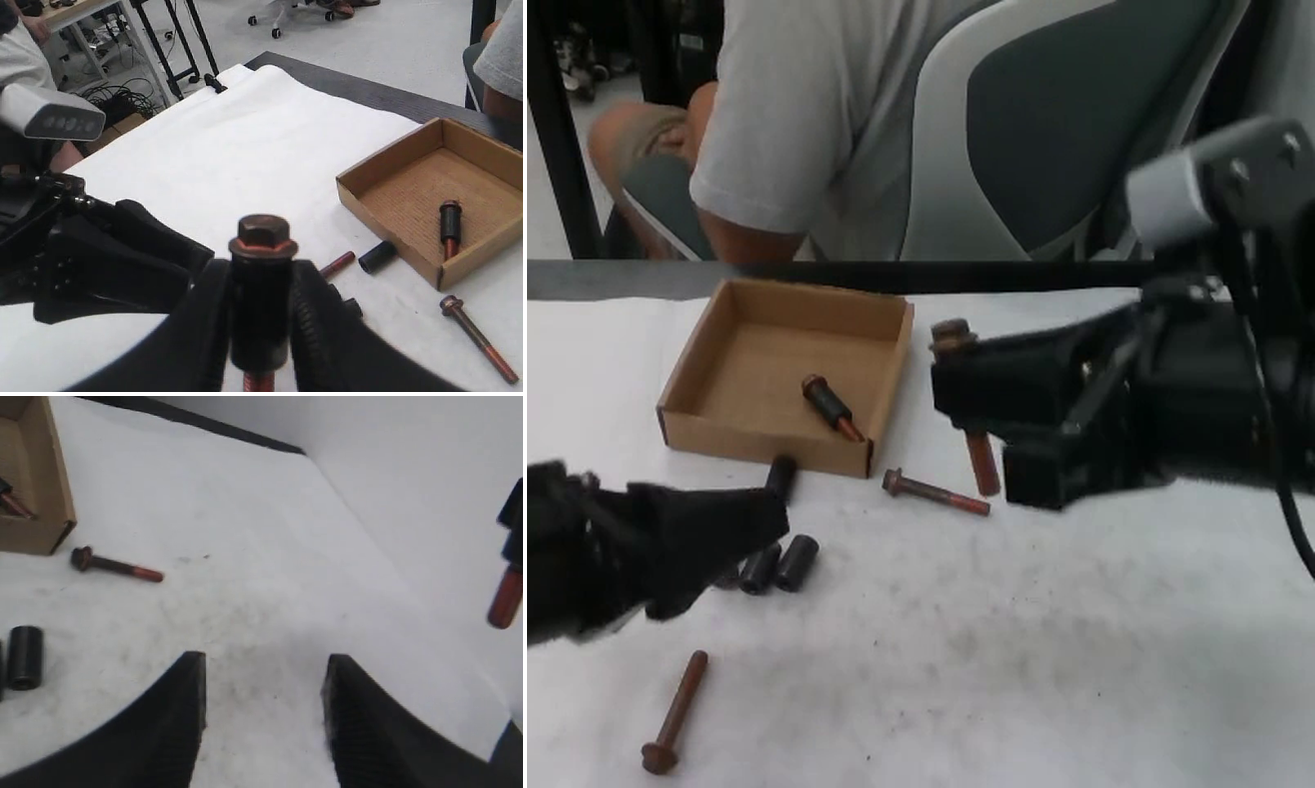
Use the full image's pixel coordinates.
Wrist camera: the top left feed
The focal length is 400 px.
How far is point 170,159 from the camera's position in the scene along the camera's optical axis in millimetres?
625

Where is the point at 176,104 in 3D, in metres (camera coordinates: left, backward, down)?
(0.163, -0.746, -0.138)

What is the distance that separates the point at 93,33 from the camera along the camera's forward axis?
2858 mm

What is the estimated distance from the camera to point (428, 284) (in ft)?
1.216

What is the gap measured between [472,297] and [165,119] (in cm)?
55.5

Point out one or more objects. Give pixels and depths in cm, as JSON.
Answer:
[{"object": "black-sleeved copper bolt", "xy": [259, 286], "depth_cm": 10.4}]

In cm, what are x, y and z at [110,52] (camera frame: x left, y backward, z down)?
(108.1, -283.5, -89.5)

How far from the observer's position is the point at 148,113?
2102mm

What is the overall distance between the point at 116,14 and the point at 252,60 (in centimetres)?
220.1

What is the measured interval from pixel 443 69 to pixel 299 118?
1.549 metres

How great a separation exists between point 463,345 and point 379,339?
0.304m

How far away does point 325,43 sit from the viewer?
2.373 metres

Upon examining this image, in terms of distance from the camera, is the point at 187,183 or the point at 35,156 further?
the point at 187,183

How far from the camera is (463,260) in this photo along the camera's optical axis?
345 mm

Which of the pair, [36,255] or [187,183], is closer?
[36,255]

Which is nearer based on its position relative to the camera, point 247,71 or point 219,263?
point 219,263

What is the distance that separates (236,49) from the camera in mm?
2604

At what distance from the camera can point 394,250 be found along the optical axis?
1.289 ft
